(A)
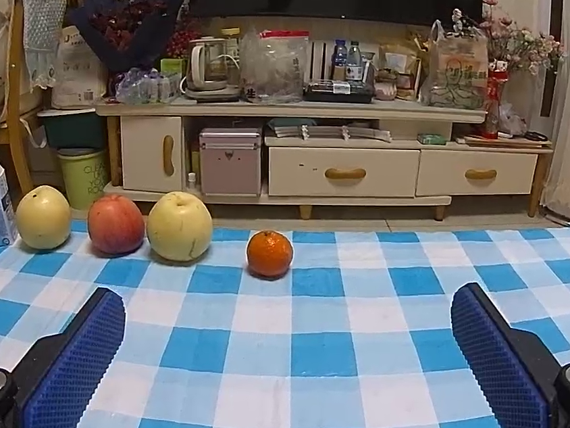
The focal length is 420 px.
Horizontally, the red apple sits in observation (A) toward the left.
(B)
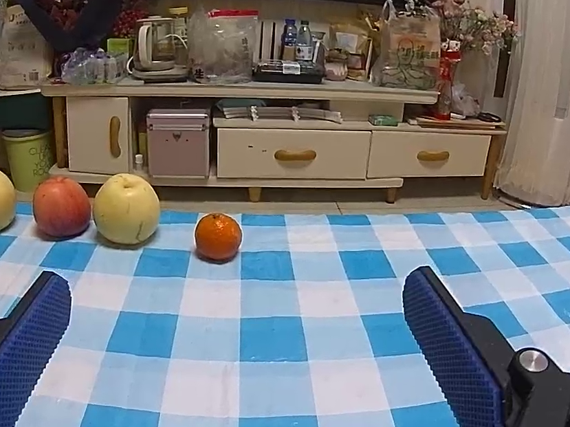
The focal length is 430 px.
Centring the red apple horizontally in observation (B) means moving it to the right.
